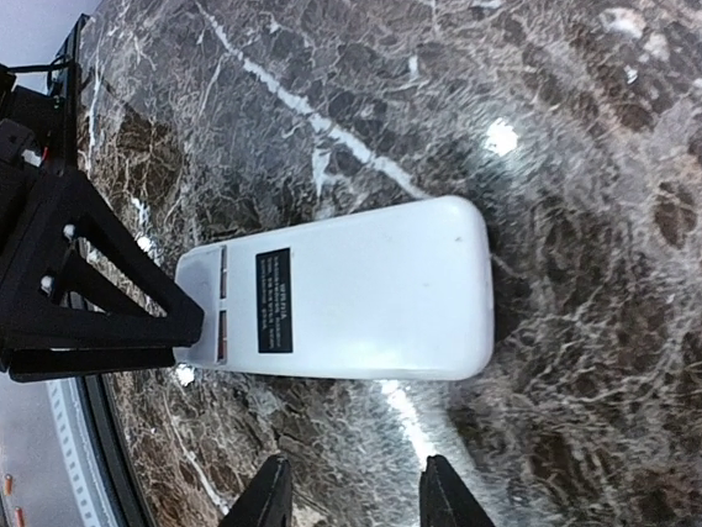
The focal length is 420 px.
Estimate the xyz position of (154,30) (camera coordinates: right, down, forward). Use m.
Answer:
(-0.160, -0.188, 0.282)

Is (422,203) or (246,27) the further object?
(246,27)

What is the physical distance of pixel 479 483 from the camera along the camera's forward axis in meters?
0.12

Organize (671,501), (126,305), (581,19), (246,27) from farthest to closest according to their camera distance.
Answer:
(246,27)
(126,305)
(581,19)
(671,501)

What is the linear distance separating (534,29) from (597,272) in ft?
0.29

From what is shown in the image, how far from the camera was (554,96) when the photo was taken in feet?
0.40

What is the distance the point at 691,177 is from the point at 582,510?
0.11 m

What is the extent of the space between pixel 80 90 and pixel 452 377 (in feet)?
1.49

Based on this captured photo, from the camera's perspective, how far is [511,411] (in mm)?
118

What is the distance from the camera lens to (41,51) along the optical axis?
453mm

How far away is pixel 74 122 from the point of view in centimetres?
34.9

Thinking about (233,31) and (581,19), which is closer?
(581,19)

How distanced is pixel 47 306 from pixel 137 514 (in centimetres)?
18.9

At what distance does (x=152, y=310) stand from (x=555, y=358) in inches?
8.02

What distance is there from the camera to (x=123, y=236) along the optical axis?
0.14m

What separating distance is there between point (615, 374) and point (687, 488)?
45 mm

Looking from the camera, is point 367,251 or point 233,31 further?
point 233,31

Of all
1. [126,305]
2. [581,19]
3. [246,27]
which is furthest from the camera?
[246,27]

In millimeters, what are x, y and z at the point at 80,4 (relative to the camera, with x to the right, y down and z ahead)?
(-372, -353, 422)

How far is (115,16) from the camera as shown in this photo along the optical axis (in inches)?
13.73

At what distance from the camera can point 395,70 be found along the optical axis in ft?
0.51

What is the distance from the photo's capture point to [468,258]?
114 millimetres

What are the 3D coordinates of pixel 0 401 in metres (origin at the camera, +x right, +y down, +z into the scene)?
(-0.482, 0.191, 0.422)
